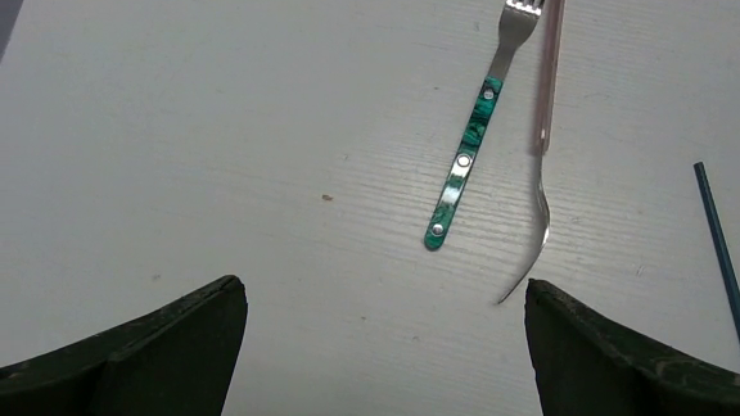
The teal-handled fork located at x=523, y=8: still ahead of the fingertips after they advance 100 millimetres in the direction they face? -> yes
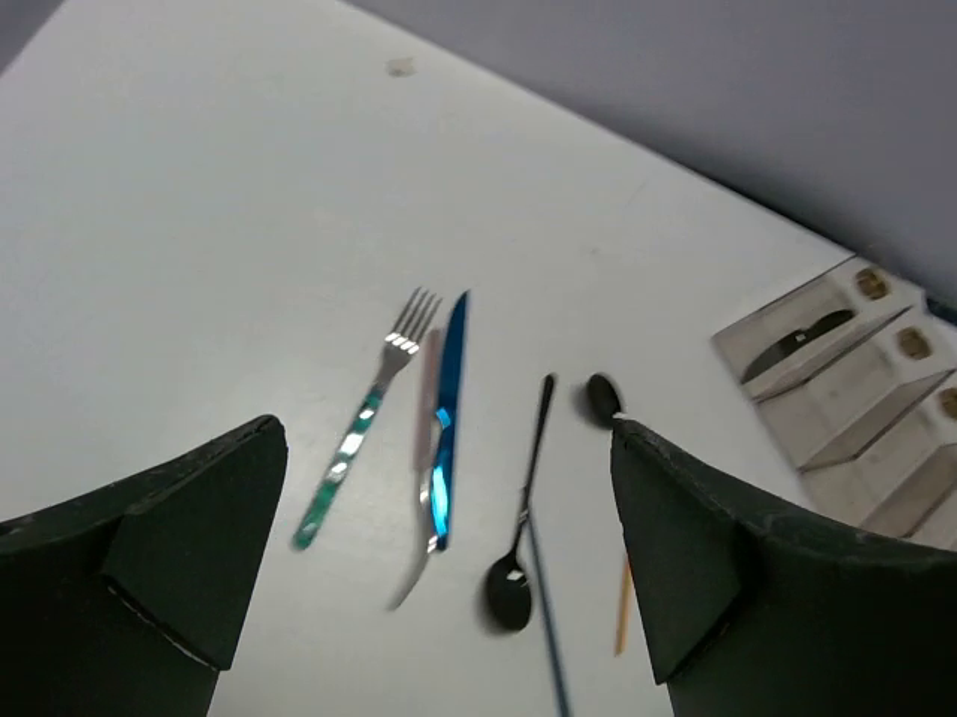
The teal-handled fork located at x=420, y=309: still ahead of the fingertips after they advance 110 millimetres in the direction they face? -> yes
